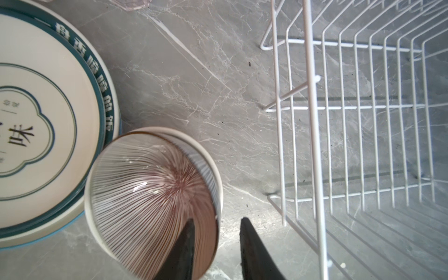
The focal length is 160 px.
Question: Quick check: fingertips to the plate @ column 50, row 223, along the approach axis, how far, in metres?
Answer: 0.031

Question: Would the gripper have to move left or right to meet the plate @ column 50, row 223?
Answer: left

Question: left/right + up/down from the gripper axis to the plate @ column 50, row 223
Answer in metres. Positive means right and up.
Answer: [-0.145, -0.036]

